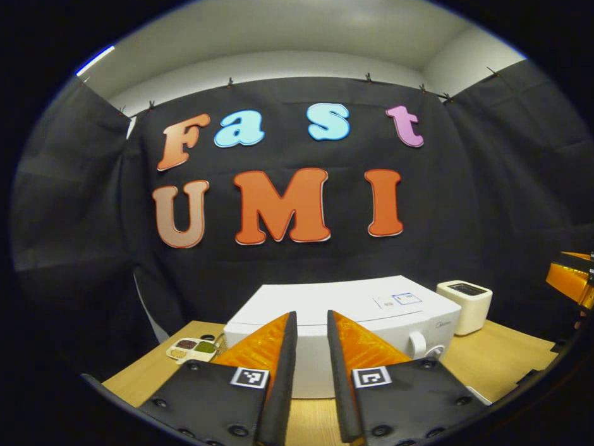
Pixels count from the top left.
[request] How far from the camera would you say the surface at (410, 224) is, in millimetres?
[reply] 734
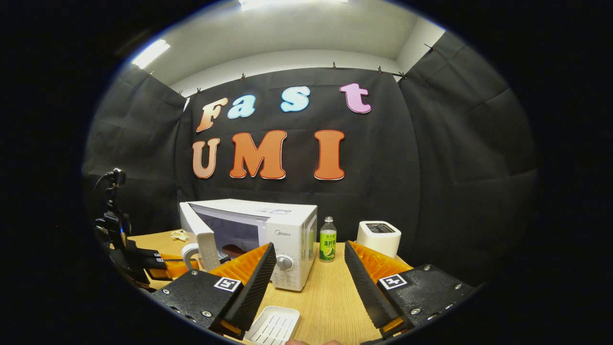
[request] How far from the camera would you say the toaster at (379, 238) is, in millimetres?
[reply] 379
